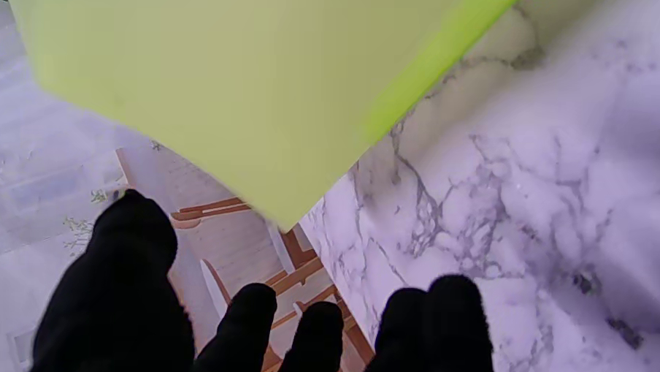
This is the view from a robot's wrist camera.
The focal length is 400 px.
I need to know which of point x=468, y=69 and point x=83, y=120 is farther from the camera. Point x=83, y=120 is farther.
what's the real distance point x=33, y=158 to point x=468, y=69 It comes to 0.632 metres.
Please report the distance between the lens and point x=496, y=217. Close to 0.222 metres.
